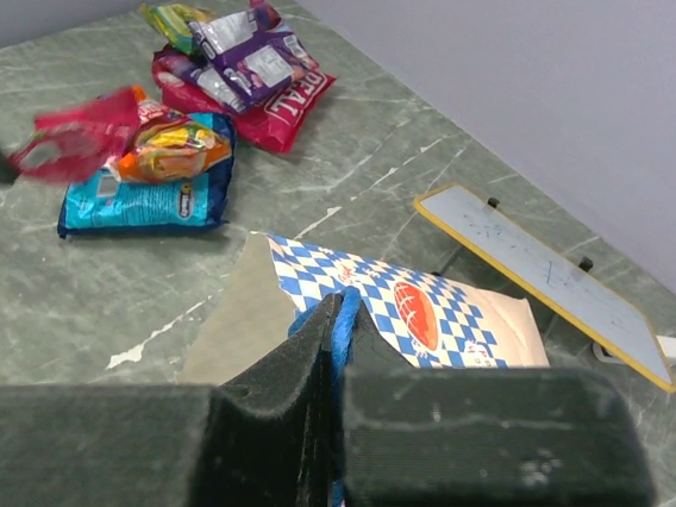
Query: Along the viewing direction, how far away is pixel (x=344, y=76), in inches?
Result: around 30.2 in
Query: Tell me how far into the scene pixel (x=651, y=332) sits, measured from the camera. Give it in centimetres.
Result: around 50.8 cm
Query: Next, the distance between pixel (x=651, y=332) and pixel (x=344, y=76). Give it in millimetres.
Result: around 575 mm
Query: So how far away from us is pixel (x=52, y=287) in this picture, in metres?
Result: around 0.505 m
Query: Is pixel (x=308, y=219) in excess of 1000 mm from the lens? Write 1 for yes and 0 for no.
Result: 0
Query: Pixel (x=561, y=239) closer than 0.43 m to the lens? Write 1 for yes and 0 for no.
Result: 0
